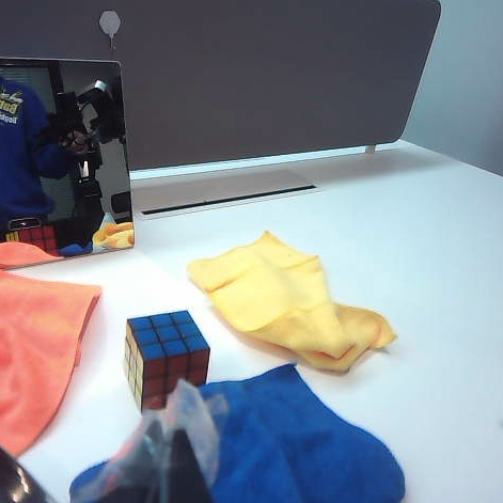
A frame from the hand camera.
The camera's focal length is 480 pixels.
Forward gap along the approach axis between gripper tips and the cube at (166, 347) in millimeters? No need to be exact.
about 237 mm
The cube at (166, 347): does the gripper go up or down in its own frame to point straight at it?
down
